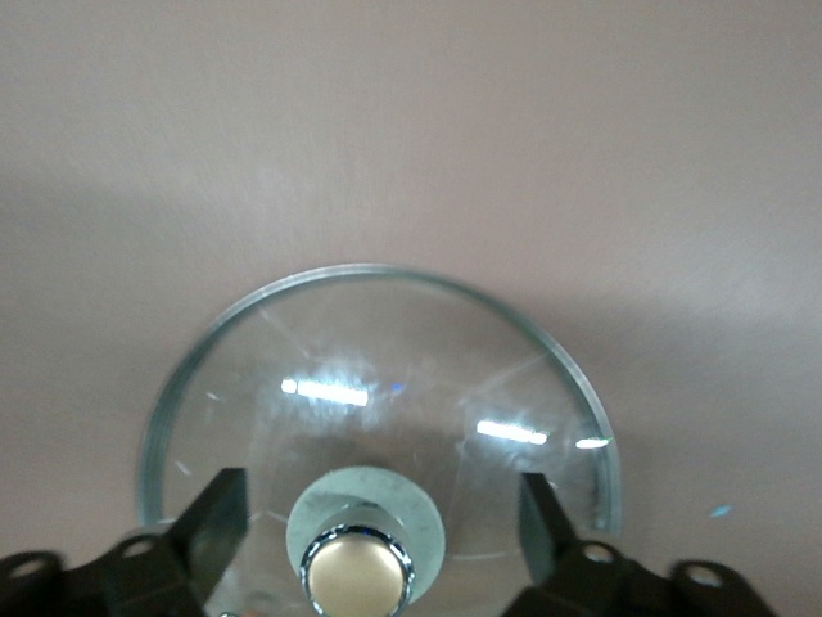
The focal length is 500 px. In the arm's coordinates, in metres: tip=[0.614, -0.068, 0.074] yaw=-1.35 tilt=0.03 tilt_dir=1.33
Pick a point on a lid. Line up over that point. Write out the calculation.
Lid: pixel (387, 384)
Spot straight below the gripper: (399, 428)
Error right in the image ≈ -0.005 m
Error up in the image ≈ 0.022 m
Image right, in the arm's axes = (cos(yaw), sin(yaw)) = (cos(-1.35), sin(-1.35)) = (0.219, -0.976)
Image up, in the arm's axes = (-sin(yaw), cos(yaw)) = (0.976, 0.219)
Move = error right × image right + error up × image up = -0.005 × (0.219, -0.976) + 0.022 × (0.976, 0.219) = (0.020, 0.010) m
Goal = tip + move = (0.614, -0.068) + (0.020, 0.010) = (0.634, -0.058) m
Length of the move = √(0.020² + 0.010²) = 0.022 m
Lined up already (within 0.02 m)? 0.022 ≥ 0.02, so no
